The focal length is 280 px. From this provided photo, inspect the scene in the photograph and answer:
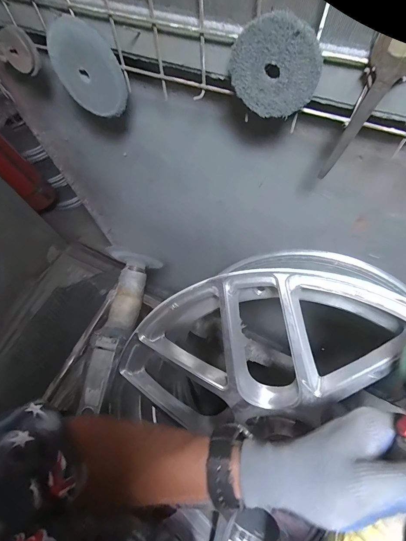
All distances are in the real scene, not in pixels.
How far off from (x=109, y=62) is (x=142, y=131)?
0.562 feet

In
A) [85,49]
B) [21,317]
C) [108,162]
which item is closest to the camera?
[85,49]

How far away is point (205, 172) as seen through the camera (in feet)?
1.768

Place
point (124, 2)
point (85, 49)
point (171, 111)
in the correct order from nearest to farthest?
point (124, 2), point (85, 49), point (171, 111)

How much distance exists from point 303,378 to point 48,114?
2.171ft

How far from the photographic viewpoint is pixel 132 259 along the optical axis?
2.122 feet

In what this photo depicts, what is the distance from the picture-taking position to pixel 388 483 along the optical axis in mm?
177

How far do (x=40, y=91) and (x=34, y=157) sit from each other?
0.986m

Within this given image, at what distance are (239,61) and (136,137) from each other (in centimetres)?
30.6

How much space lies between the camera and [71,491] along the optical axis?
237mm

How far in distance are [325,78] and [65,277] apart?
147.9cm

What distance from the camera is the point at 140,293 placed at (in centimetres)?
62.0

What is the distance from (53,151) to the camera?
0.648 metres

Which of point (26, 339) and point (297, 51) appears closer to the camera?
point (297, 51)

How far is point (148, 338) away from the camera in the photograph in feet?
1.329

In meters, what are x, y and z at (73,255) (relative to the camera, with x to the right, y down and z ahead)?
(-0.672, -0.080, 1.456)

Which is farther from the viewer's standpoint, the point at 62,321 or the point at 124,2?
the point at 62,321

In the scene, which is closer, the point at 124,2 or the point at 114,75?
the point at 124,2

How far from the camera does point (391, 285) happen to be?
470 mm

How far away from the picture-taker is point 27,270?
1.375 m

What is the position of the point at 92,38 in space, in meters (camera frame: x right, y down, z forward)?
(-0.126, -0.265, 0.319)

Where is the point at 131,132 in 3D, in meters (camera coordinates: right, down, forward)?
(-0.130, -0.252, 0.510)

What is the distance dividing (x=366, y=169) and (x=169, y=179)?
37.5 centimetres
